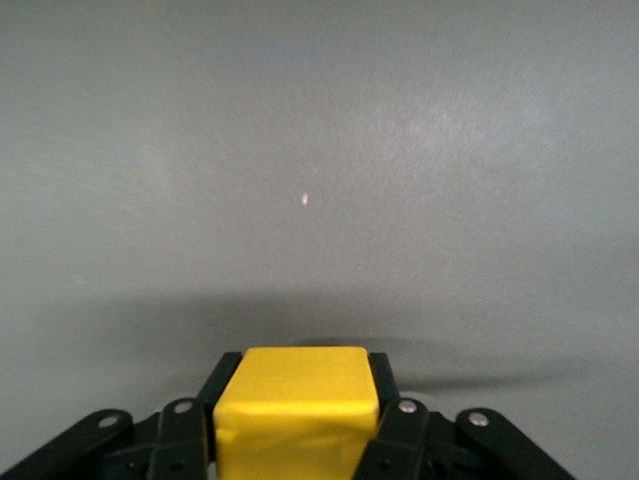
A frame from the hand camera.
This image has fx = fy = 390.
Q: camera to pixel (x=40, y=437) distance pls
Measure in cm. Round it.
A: Depth: 20 cm.
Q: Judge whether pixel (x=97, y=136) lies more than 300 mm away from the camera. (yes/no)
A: no
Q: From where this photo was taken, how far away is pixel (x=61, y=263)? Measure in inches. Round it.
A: Approximately 7 in.
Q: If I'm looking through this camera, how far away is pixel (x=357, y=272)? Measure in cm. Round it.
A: Looks like 18 cm.
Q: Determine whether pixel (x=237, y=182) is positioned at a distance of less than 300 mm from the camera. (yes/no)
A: yes
